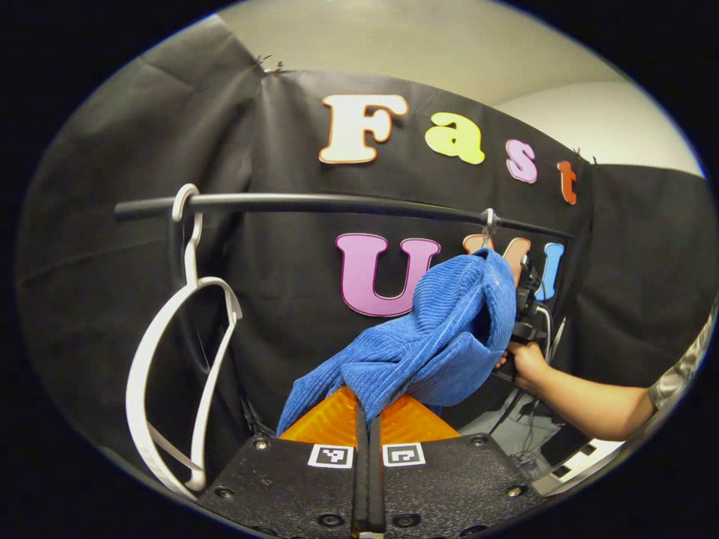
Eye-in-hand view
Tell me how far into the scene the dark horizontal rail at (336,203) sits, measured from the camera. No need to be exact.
19 cm
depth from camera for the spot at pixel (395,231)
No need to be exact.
67 cm
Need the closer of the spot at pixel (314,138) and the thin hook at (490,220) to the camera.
the thin hook at (490,220)
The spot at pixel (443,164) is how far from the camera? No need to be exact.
65 cm
